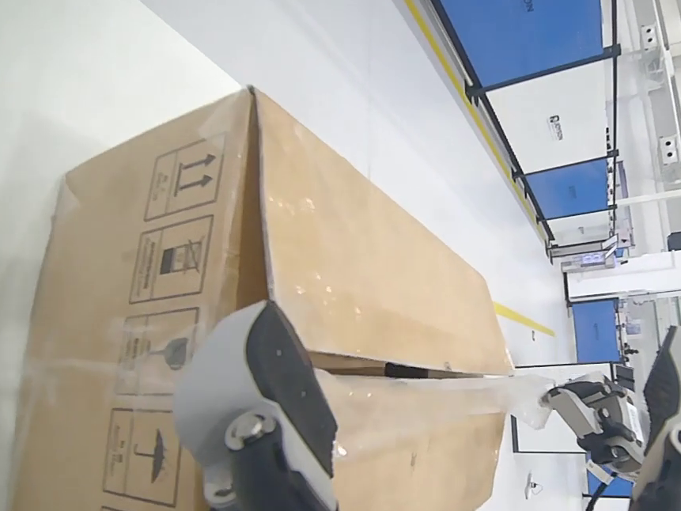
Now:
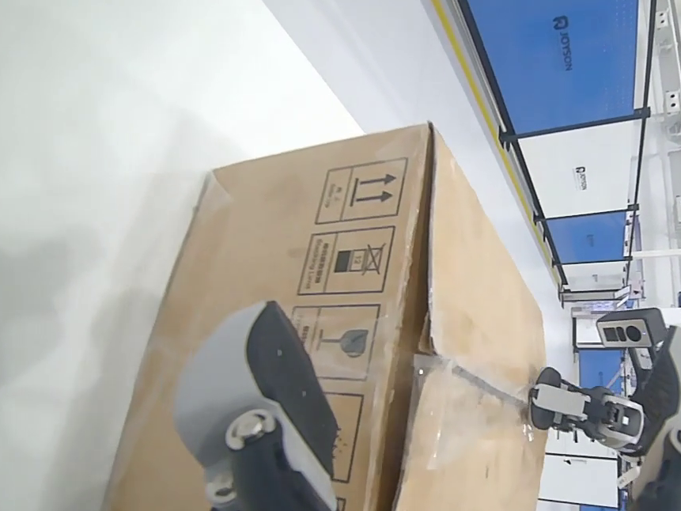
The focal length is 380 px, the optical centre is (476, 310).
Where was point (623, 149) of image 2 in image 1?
[597, 92]
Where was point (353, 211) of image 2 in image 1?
[176, 202]
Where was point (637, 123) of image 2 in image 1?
[608, 63]
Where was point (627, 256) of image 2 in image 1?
[612, 205]
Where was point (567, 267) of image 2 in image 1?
[552, 222]
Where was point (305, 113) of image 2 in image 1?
[180, 92]
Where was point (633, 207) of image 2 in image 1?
[613, 153]
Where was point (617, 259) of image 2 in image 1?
[602, 208]
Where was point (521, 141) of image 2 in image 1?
[489, 94]
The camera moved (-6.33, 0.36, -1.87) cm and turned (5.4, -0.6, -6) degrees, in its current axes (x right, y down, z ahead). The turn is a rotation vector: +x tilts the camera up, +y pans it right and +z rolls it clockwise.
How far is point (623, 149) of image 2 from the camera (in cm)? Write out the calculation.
Same point in image 1: (597, 92)
Lens distortion: small
With the camera's turn undone = (597, 92) rotated by (-5.4, 0.6, 6) degrees = (615, 150)
Shift in x = 615 - 623 = -8 px, too small to triangulate
Estimated depth ≈ 277.6 cm
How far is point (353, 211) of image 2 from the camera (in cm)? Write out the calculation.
Same point in image 1: (176, 202)
Lens distortion: too large to triangulate
Estimated depth ≈ 18.2 cm
